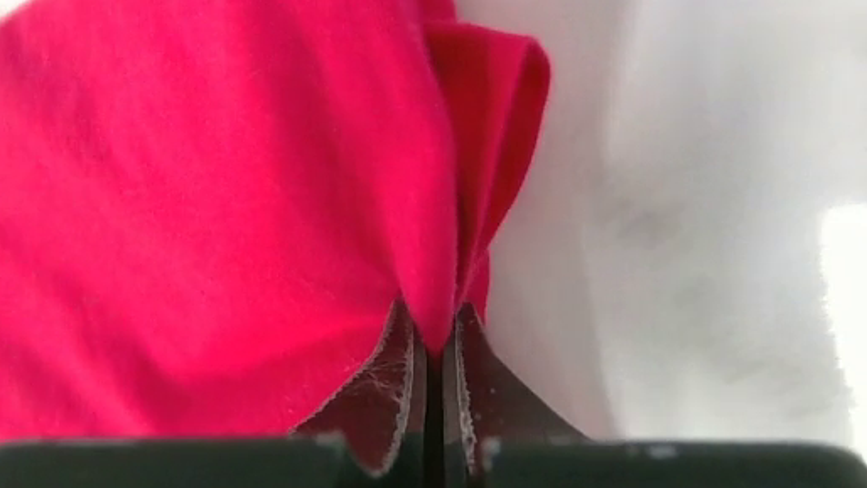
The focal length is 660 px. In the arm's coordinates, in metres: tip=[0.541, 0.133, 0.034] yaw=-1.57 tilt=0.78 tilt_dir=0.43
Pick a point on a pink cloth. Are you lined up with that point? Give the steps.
Pink cloth: at (333, 139)
Going straight down, the gripper lands at: (464, 298)
Offset right in the picture ≈ -0.021 m
Offset up in the picture ≈ 0.040 m
Picture right, in the arm's axes = (cos(yaw), sin(yaw)) = (cos(-1.57), sin(-1.57)) = (0.001, -1.000)
Picture up, in the arm's axes = (-sin(yaw), cos(yaw)) = (1.000, 0.001)
Move = offset right * picture right + offset up * picture up = -0.021 * (0.001, -1.000) + 0.040 * (1.000, 0.001) = (0.040, 0.021) m
Goal = tip + move = (0.541, 0.133) + (0.040, 0.021) = (0.581, 0.154) m
Length of the move = sqrt(0.040^2 + 0.021^2) = 0.045 m
Lined up (within 0.02 m)? 0.045 >= 0.02, so no
